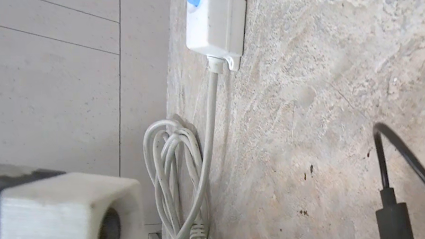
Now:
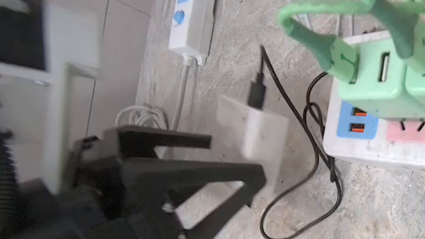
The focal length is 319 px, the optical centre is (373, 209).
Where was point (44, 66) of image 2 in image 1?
moved
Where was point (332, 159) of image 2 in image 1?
out of view
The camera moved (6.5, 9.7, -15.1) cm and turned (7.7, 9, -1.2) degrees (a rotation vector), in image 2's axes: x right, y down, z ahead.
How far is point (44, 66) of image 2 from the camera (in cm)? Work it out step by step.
Match in image 1: it moved, so can't triangulate
Depth by eye ~ 15.4 cm
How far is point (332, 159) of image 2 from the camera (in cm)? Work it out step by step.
Match in image 1: out of view, so can't triangulate
Depth by eye ~ 26.3 cm
